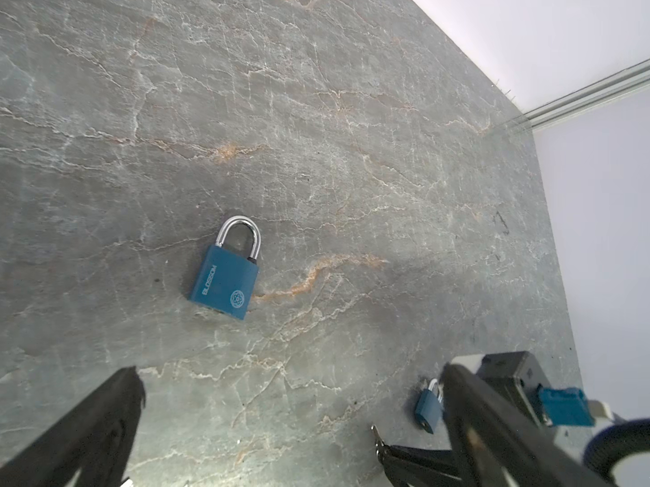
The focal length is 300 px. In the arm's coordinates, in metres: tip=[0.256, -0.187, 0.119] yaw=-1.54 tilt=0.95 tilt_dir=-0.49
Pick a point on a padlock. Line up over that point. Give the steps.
Padlock: at (223, 286)
Going straight down, the gripper lands at: (176, 357)
Offset right in the picture ~ 0.020 m
Offset up in the picture ~ 0.037 m
Picture right, in the arm's axes = (cos(yaw), sin(yaw)) = (cos(-1.54), sin(-1.54)) = (0.031, -1.000)
Picture up, in the arm's axes = (-sin(yaw), cos(yaw)) = (1.000, 0.031)
Move = offset right * picture right + offset up * picture up = 0.020 * (0.031, -1.000) + 0.037 * (1.000, 0.031) = (0.038, -0.019) m
New position = tip + move = (0.256, -0.187) + (0.038, -0.019) = (0.294, -0.206) m
Length of the move = sqrt(0.038**2 + (-0.019)**2) = 0.042 m
Lined up before the move (within 0.02 m)? 0.042 >= 0.02, so no
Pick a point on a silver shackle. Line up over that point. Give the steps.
Silver shackle: at (239, 219)
Going straight down, the gripper lands at: (176, 357)
Offset right in the picture ~ 0.033 m
Offset up in the picture ~ 0.083 m
Picture right, in the arm's axes = (cos(yaw), sin(yaw)) = (cos(-1.54), sin(-1.54)) = (0.031, -1.000)
Picture up, in the arm's axes = (-sin(yaw), cos(yaw)) = (1.000, 0.031)
Move = offset right * picture right + offset up * picture up = 0.033 * (0.031, -1.000) + 0.083 * (1.000, 0.031) = (0.084, -0.030) m
New position = tip + move = (0.256, -0.187) + (0.084, -0.030) = (0.340, -0.217) m
Length of the move = sqrt(0.084**2 + (-0.030)**2) = 0.089 m
Lined up before the move (within 0.02 m)? 0.089 >= 0.02, so no
